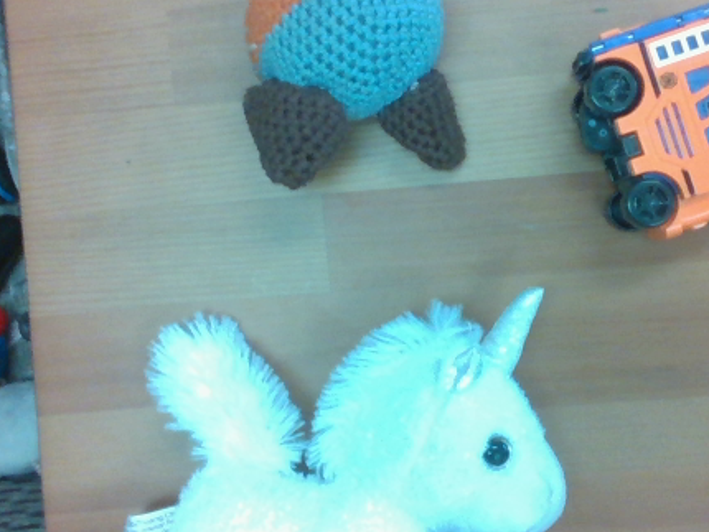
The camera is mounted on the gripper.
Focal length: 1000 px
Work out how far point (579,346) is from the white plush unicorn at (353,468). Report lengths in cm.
Approximately 11.0cm.
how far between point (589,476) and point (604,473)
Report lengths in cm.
Approximately 0.6cm.
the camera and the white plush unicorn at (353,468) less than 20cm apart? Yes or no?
No.
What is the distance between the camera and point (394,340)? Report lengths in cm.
Approximately 41.1cm.
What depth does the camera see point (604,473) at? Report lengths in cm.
Approximately 42.1cm.
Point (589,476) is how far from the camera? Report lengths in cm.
Approximately 42.1cm.
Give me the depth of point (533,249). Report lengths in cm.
Approximately 42.4cm.
